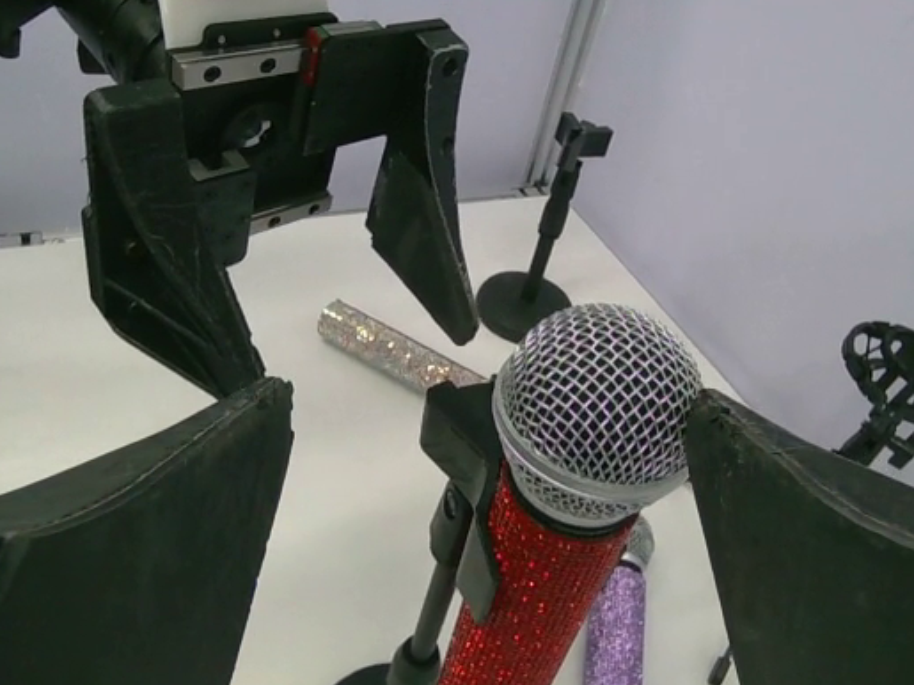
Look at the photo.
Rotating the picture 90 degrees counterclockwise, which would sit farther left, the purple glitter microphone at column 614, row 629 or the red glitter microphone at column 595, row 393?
the red glitter microphone

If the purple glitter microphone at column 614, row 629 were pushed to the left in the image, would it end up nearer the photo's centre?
yes

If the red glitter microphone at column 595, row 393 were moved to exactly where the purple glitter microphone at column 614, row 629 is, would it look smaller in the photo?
yes

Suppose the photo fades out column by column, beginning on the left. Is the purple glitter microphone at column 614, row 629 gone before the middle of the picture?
no

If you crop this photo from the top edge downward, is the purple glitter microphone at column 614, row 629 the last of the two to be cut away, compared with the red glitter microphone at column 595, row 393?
yes

